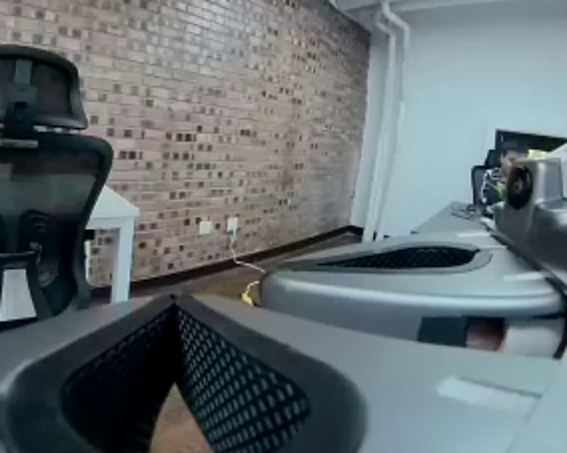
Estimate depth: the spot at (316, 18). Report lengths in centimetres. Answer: 237.6 cm
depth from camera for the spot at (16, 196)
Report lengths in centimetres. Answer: 55.0 cm
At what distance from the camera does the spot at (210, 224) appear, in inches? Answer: 80.8 in
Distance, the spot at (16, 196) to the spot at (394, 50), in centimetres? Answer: 347.6 cm
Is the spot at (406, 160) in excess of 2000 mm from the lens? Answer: yes
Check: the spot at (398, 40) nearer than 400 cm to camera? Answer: yes
